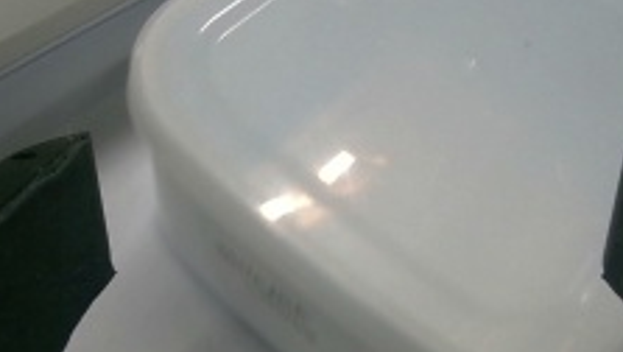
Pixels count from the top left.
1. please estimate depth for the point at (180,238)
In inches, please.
Somewhere near 6.6in.
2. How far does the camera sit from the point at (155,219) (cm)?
Roughly 17.0cm.
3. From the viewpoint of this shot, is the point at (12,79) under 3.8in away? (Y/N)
N
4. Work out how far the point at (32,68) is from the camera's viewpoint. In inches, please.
It's roughly 7.5in from the lens.
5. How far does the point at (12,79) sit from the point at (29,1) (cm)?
It comes to 2.4cm.
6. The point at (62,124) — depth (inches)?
Somewhere near 7.2in.
